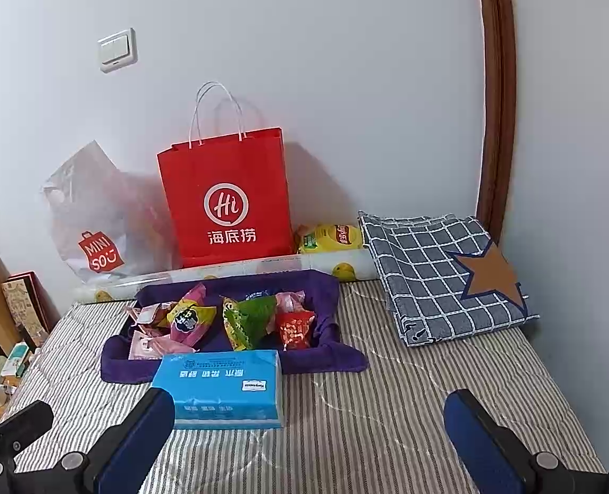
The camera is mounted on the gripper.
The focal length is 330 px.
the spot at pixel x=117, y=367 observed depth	39.4 cm.
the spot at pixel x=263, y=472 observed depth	28.2 cm.
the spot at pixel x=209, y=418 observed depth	32.2 cm.
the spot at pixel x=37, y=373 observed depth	41.5 cm.
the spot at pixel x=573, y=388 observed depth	39.6 cm.
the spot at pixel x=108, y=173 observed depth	53.7 cm.
